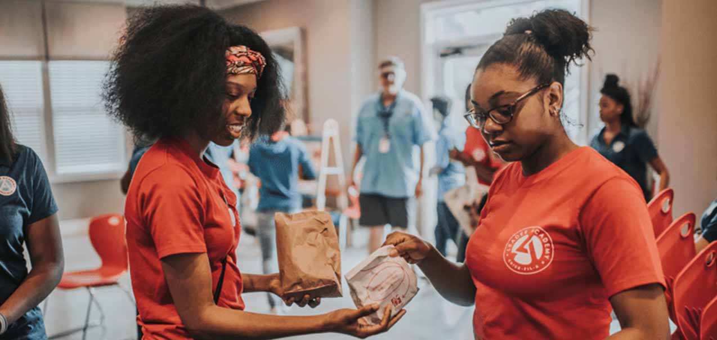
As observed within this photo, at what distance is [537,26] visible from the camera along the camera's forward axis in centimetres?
129

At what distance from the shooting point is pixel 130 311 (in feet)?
14.6

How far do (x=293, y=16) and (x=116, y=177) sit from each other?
130 inches

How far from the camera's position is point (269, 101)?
5.49 feet

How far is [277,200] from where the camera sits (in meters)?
4.56

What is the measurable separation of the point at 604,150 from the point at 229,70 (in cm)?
349

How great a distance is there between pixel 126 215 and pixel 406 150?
158 inches

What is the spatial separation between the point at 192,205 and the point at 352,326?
445 mm

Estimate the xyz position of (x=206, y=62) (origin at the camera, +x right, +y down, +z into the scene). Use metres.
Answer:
(-0.34, -0.24, 1.29)

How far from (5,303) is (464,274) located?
1253 millimetres

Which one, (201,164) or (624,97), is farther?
(624,97)

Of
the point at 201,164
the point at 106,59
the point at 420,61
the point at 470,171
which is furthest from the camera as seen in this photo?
the point at 420,61

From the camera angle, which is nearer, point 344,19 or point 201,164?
point 201,164

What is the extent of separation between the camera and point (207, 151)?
2.88m

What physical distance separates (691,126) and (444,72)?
3.05 meters

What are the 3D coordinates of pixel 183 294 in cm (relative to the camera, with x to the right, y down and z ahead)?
(-36, 26, 118)

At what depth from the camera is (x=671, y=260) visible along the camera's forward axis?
2.12 metres

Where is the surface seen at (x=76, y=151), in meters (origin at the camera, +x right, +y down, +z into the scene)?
(-3.77, -0.25, 7.57)

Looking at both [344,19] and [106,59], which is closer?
[106,59]

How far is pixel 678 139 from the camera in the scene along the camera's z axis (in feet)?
13.2

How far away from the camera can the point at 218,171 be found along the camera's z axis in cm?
138

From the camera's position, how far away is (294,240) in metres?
1.39

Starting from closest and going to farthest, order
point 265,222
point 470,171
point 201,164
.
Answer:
point 201,164, point 470,171, point 265,222
